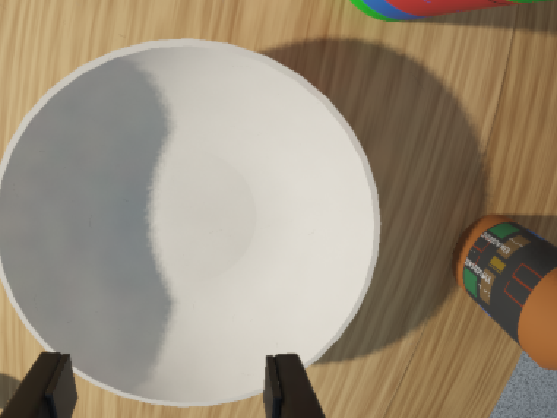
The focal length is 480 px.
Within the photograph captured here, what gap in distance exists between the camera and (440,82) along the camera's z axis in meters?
0.245

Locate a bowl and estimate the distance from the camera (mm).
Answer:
[184, 221], 242 mm

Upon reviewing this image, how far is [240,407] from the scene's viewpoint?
11.34 inches

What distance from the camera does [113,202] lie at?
0.764ft

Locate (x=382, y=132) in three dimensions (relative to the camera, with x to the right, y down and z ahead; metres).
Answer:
(0.056, -0.041, 0.248)

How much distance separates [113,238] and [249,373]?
0.101 metres

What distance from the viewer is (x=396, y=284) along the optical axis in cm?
27.7

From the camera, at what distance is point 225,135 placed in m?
0.231

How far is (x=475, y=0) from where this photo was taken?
0.464ft

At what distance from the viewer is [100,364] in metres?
0.223

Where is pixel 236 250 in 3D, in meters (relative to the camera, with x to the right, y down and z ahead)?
(-0.022, 0.022, 0.251)

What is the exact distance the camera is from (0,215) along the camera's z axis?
18.6 centimetres
